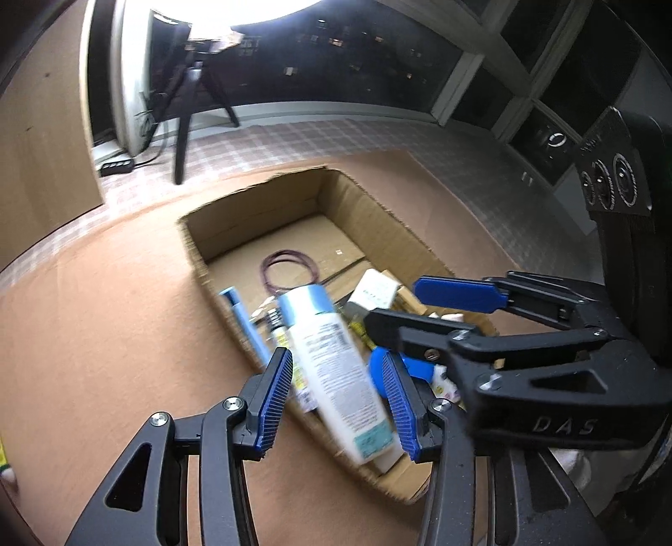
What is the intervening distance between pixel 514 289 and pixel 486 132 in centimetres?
138.8

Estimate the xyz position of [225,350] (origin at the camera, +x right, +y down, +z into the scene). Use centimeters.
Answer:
(-9.1, 5.2, 19.1)

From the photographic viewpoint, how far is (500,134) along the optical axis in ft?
3.406

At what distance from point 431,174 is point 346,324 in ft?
1.255

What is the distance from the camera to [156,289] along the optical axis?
0.195 metres

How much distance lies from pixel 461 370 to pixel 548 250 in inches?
26.83

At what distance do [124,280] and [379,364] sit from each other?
0.245 m

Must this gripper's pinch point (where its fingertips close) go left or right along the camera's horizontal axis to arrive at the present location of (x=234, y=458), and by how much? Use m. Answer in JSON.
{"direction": "left", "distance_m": 0.028}

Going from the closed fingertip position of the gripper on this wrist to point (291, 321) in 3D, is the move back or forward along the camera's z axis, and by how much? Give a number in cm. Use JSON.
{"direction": "forward", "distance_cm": 6.1}

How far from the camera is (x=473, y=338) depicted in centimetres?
8.0

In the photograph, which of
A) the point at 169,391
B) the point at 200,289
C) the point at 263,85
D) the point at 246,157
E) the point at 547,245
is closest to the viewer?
the point at 169,391

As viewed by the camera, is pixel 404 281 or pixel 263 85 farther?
pixel 263 85

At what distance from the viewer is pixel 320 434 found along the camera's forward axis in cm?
12.3

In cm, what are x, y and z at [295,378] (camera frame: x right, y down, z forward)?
(-3.0, 6.4, 17.2)

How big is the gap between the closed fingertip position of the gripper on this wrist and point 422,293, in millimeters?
68

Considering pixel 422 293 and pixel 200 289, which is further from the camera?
pixel 200 289

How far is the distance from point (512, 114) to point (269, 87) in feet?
4.308

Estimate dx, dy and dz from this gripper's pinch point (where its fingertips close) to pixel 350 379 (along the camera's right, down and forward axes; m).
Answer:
(0.009, 0.030, 0.042)

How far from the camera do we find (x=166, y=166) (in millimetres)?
280

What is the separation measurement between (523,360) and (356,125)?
57.5cm

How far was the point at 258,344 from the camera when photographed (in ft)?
0.529

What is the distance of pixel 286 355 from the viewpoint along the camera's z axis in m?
0.113

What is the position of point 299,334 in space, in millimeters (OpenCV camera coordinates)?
(-28, 35, 185)

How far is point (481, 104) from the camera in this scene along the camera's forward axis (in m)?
0.820

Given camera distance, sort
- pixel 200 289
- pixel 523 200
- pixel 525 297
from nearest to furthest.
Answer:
1. pixel 525 297
2. pixel 200 289
3. pixel 523 200

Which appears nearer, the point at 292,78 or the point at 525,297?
the point at 525,297

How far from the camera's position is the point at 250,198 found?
8.24 inches
